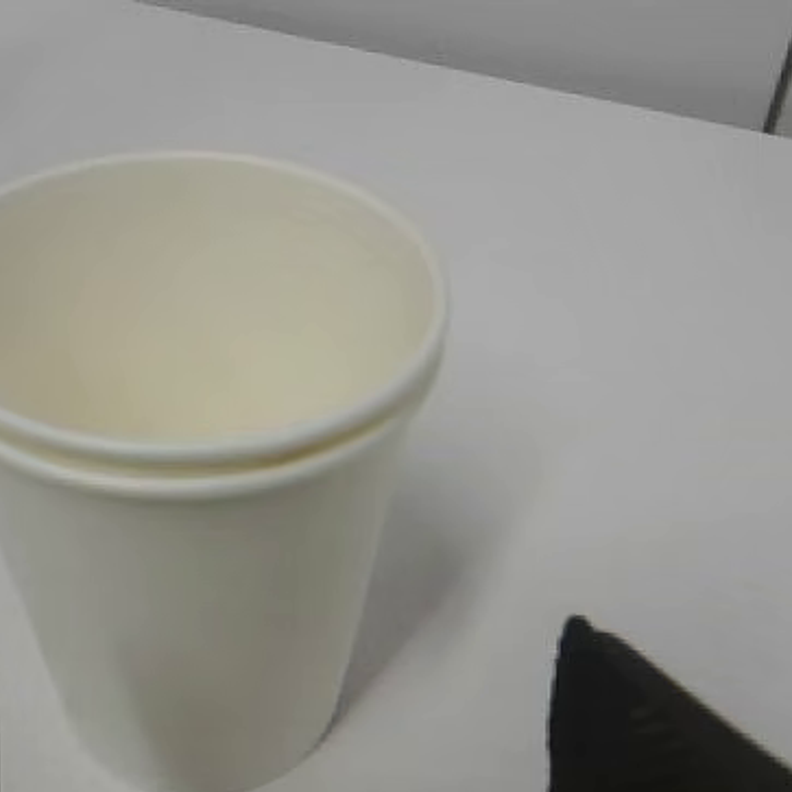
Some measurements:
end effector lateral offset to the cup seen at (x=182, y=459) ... 10 mm to the left
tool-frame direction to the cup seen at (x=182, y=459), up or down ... up
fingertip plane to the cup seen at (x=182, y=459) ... 13 mm
